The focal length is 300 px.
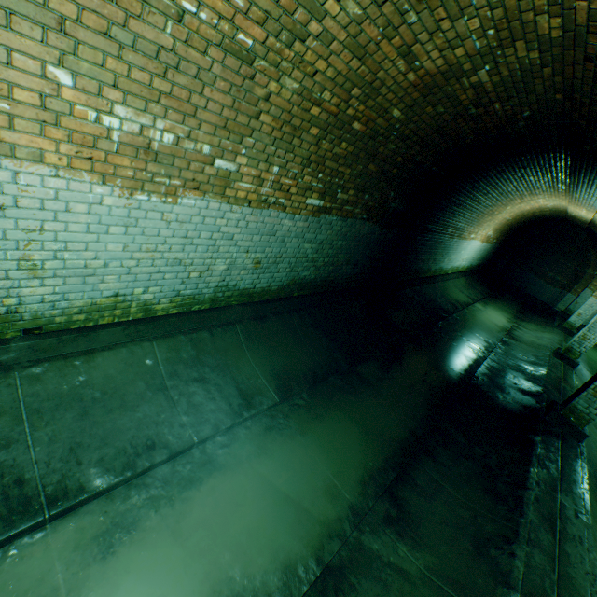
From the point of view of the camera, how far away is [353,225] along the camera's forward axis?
217 inches

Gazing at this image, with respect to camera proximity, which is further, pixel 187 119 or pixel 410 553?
pixel 410 553

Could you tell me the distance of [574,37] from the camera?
2.45 metres

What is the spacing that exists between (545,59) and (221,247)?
13.0 feet

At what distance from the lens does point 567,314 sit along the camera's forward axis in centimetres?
1647

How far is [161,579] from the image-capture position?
236 cm

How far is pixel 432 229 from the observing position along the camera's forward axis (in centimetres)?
836

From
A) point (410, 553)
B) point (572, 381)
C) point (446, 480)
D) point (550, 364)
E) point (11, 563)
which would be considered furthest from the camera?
point (550, 364)

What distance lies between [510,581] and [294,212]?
4738 mm

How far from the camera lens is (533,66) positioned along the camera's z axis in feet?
10.3

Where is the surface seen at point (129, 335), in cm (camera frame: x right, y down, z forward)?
(-200, 43, 352)

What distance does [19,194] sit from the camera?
220cm

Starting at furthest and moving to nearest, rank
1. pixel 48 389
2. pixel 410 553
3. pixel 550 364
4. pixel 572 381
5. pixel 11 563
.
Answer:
pixel 550 364 > pixel 572 381 > pixel 410 553 > pixel 48 389 > pixel 11 563

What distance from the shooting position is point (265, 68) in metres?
2.59

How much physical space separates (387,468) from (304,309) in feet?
9.79

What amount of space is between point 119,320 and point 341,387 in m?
3.50

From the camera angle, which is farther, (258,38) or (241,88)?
(241,88)

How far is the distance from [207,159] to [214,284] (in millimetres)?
1648

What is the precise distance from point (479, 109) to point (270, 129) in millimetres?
3069

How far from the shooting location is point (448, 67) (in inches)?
125

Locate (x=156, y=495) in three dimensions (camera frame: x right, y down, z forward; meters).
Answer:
(-1.33, 1.85, 2.80)

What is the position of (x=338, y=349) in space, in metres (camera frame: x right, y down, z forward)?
(0.77, 0.98, 5.78)

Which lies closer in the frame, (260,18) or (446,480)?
(260,18)
